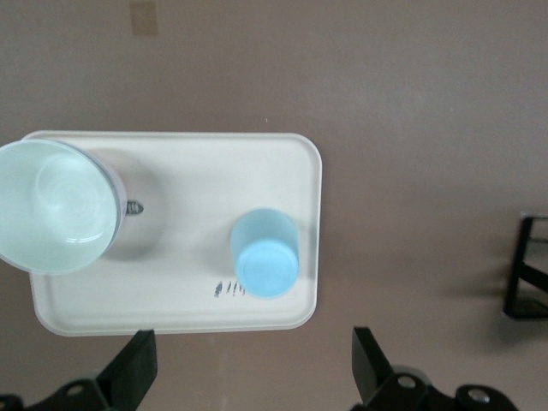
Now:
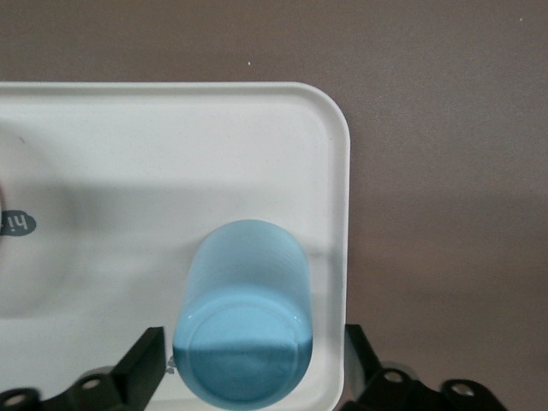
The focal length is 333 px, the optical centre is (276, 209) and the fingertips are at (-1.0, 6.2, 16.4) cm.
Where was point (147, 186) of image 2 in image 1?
[208, 188]
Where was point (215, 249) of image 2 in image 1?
[248, 223]
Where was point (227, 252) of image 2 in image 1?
[256, 224]
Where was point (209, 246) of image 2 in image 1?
[243, 221]
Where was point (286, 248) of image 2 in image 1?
[286, 223]
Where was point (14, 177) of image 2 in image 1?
[133, 182]
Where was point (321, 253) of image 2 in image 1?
[305, 227]
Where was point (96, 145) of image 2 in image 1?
[179, 165]
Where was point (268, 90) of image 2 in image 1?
[277, 137]
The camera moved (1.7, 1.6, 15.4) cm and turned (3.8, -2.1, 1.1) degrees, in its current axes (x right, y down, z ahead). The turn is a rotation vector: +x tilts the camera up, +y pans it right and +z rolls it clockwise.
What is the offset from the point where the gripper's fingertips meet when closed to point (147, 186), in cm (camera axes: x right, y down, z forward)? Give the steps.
Match in image 1: (208, 188)
Lens distortion: small
Corrected for the turn = (208, 188) rotated by (-3.8, 2.1, -1.1) degrees = (221, 211)
Parallax in x = 221 - 147 = 74 px
Pixels from centre = 221 - 276 = -55 px
Depth = (focal length * move right - pixels from centre * move ahead) / parallax = (333 * 1.7 - (-55) * 15.4) / 74 = (566.1 - (-847)) / 74 = 1413.1 / 74 = 19.1 cm
Right of the camera = (x - centre x) * depth / focal length = (147 - 276) * 19.1 / 333 = -7.4 cm
Down from the camera = (y - centre y) * depth / focal length = (186 - 209) * 19.1 / 333 = -1.3 cm
Offset = (right, down, depth) - fingertips = (-7.4, -1.3, 19.1) - (-1.0, 6.2, 16.4) = (-6.4, -7.5, 2.7) cm
If I closed now, would that point be between the fingertips? no
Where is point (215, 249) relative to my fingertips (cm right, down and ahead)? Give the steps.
Match in image 1: (248, 223)
Lens distortion: small
Corrected for the turn = (248, 223) rotated by (-3.8, 2.1, -1.1) degrees = (261, 246)
Parallax in x = 261 - 215 = 46 px
Pixels from centre = 261 - 276 = -15 px
Depth = (focal length * move right - pixels from centre * move ahead) / parallax = (333 * 1.7 - (-15) * 15.4) / 46 = (566.1 - (-231)) / 46 = 797.1 / 46 = 17.3 cm
Right of the camera = (x - centre x) * depth / focal length = (215 - 276) * 17.3 / 333 = -3.2 cm
Down from the camera = (y - centre y) * depth / focal length = (249 - 209) * 17.3 / 333 = 2.1 cm
Offset = (right, down, depth) - fingertips = (-3.2, 2.1, 17.3) - (-1.0, 6.2, 16.4) = (-2.2, -4.1, 0.9) cm
If I closed now, would that point be between the fingertips? no
